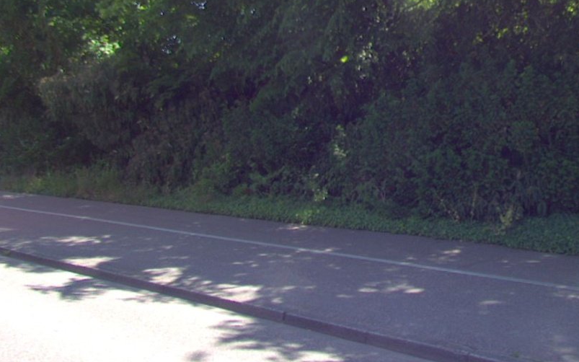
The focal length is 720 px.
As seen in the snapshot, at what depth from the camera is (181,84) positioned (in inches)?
743

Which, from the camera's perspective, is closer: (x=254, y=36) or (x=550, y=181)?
(x=550, y=181)

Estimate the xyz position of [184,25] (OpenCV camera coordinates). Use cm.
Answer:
(-263, -385, 1839)

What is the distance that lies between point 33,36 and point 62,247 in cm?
1126

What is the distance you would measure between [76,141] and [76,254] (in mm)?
13204

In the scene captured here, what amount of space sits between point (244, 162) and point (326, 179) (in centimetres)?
217

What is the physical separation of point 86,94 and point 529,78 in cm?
1152

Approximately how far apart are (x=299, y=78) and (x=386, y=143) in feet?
10.9

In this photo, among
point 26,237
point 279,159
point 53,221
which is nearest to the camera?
point 26,237

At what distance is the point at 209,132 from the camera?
18330mm

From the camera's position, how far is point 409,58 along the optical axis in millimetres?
14982

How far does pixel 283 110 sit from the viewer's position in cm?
1556

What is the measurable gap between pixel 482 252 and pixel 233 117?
10.1 m

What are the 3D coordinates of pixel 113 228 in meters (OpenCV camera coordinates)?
(-3.36, 0.86, 14.38)

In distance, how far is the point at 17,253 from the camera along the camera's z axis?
37.9 ft

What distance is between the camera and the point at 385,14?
47.4 ft

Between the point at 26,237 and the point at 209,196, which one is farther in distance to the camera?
the point at 209,196

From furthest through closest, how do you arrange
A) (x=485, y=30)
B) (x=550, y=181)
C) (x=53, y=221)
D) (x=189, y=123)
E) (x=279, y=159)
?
(x=189, y=123) > (x=53, y=221) > (x=279, y=159) > (x=485, y=30) > (x=550, y=181)

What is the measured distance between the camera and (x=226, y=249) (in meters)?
11.3

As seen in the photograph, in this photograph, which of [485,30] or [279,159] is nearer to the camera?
[485,30]

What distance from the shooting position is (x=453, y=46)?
1402 centimetres

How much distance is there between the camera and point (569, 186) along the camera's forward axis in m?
10.1

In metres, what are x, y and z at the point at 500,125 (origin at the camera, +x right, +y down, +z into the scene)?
(3.19, -0.81, 10.58)
